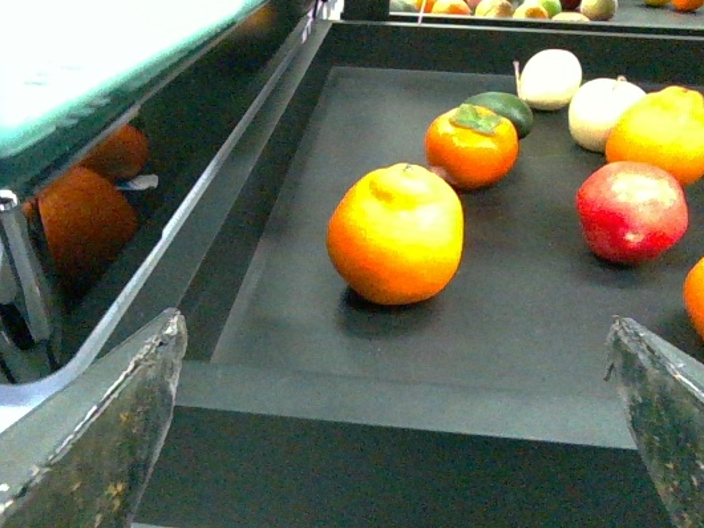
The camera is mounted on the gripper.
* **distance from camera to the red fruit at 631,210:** 38.1 cm.
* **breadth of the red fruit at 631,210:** 7.8 cm.
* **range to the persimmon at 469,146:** 49.4 cm.
